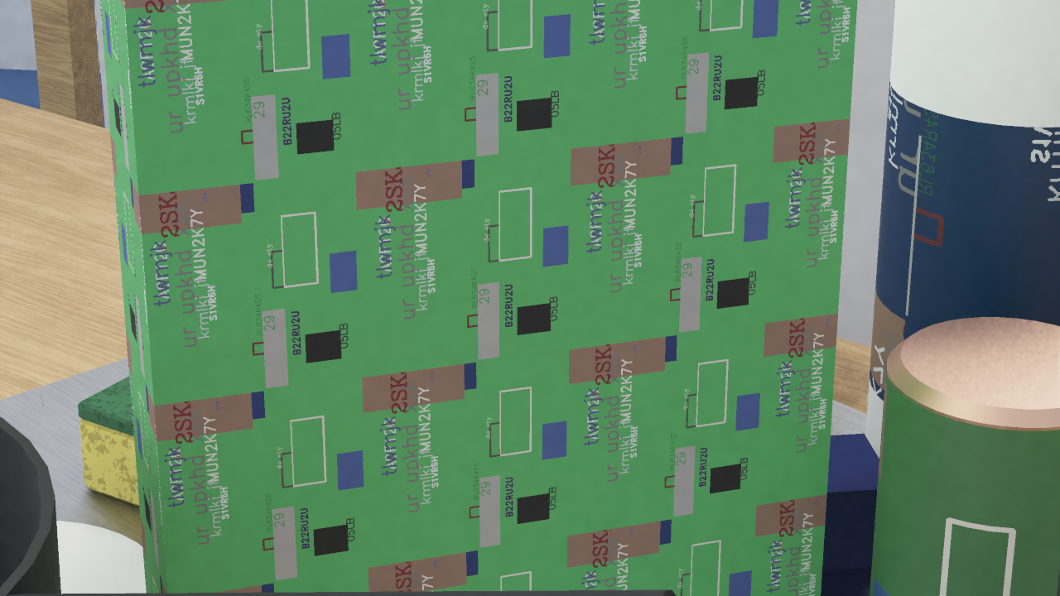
The depth of the surface at (224, 226) is 0.60 m.
The estimated depth of the surface at (130, 549) from the camera is 0.78 m.
The surface at (116, 395) and the surface at (130, 549) are 0.07 m apart.
Of the surface at (489, 151) and the surface at (116, 395), the camera is farther from the surface at (116, 395).
Taking depth into account, the surface at (387, 575) and the surface at (489, 151) are 0.13 m apart.
